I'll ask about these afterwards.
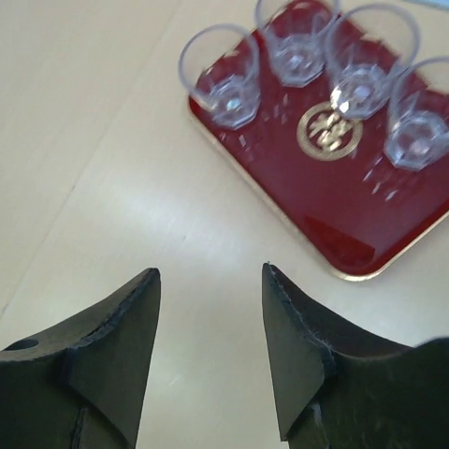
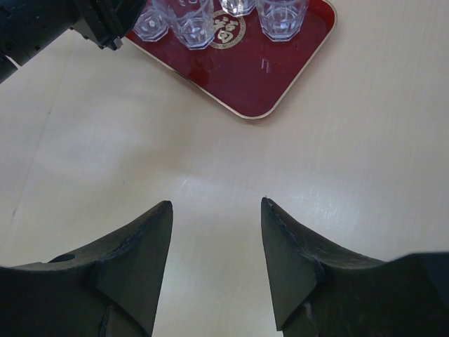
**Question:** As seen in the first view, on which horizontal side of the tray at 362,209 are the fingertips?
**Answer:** left

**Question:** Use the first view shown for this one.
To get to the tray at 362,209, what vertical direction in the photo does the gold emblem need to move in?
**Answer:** down

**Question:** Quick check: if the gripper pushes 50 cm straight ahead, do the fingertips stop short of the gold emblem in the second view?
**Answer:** no

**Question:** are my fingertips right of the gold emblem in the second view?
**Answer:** no

